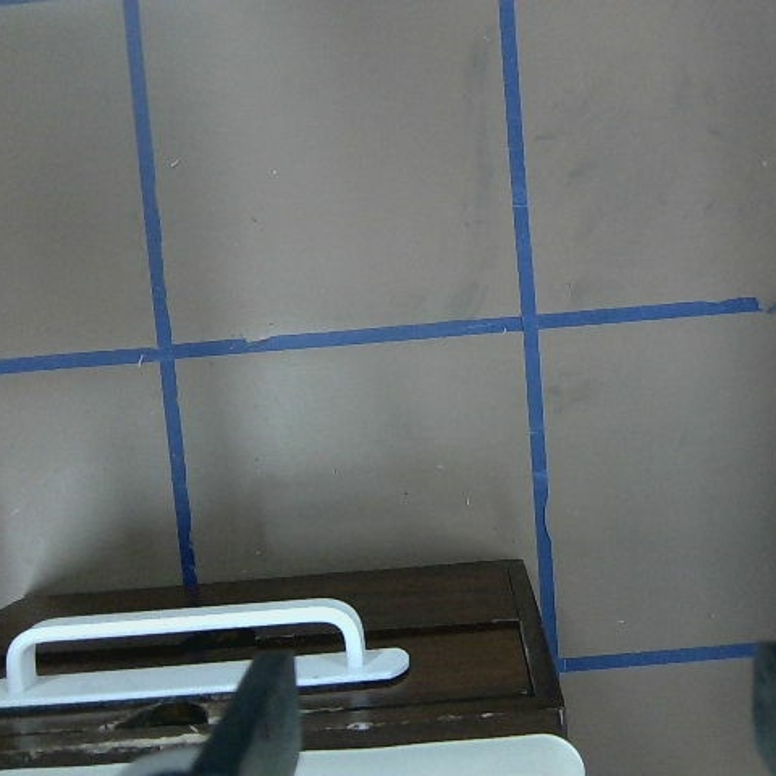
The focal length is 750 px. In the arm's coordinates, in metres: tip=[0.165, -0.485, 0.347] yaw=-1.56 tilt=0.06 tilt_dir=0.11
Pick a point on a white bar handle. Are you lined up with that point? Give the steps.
White bar handle: at (316, 610)
Going straight down, the gripper lands at: (487, 458)
Error right in the image ≈ -0.085 m
Error up in the image ≈ -0.050 m
Image right, in the arm's axes = (cos(yaw), sin(yaw)) = (cos(-1.56), sin(-1.56)) = (0.011, -1.000)
Image up, in the arm's axes = (-sin(yaw), cos(yaw)) = (1.000, 0.011)
Move = error right * image right + error up * image up = -0.085 * (0.011, -1.000) + (-0.050) * (1.000, 0.011) = (-0.051, 0.084) m
Goal = tip + move = (0.165, -0.485) + (-0.051, 0.084) = (0.114, -0.401) m
Distance to move = sqrt((-0.051)^2 + 0.084^2) = 0.098 m
Lined up (within 0.02 m)? 0.098 >= 0.02, so no
